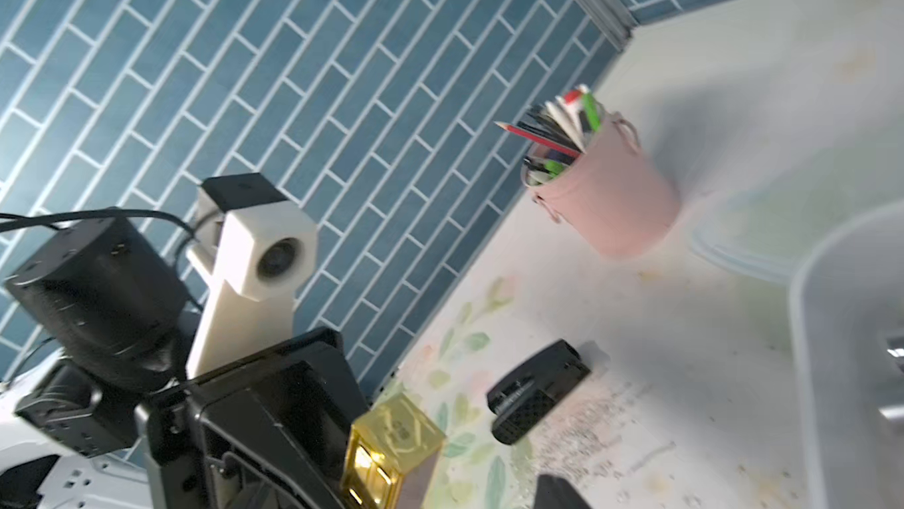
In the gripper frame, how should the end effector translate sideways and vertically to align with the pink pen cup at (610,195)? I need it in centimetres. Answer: Right: 19.2 cm, then down: 5.8 cm.
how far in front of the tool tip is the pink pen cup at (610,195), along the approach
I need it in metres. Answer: 0.317 m.
